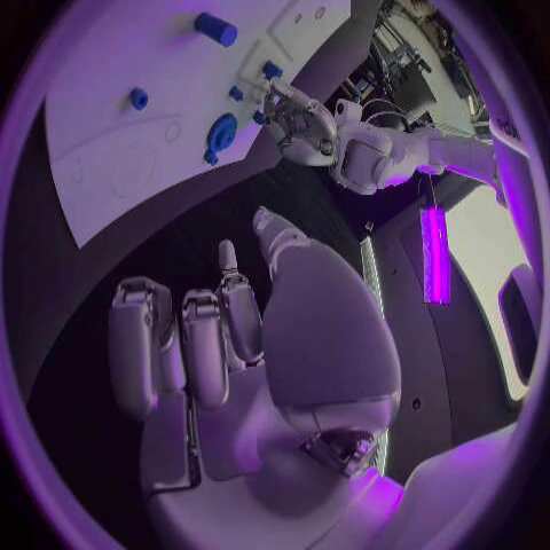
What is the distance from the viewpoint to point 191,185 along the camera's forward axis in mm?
281

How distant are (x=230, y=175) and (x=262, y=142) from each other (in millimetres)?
128

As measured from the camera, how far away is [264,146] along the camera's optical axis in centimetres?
43.1

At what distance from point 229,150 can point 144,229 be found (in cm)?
21.9

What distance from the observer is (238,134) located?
0.268m

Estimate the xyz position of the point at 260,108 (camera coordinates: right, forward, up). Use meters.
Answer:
(-0.021, 0.244, 0.273)

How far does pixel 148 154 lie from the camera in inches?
5.06

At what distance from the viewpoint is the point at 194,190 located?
0.305 m

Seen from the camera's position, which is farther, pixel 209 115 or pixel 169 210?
pixel 169 210

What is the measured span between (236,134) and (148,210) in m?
0.207

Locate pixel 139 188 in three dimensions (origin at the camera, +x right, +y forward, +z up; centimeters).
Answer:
(-17.9, 15.1, 9.4)

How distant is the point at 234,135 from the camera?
0.749 feet

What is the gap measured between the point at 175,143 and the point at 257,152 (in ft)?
1.101

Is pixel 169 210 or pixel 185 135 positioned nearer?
pixel 185 135

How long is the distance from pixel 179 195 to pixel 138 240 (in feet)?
0.356

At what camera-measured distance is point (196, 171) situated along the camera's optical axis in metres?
0.245

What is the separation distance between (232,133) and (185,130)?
0.293 feet

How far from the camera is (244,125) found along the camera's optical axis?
10.08 inches

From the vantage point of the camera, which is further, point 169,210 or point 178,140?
point 169,210

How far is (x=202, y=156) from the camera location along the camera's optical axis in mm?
227

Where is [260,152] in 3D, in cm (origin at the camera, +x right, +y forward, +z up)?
(-3.5, 45.4, 32.8)
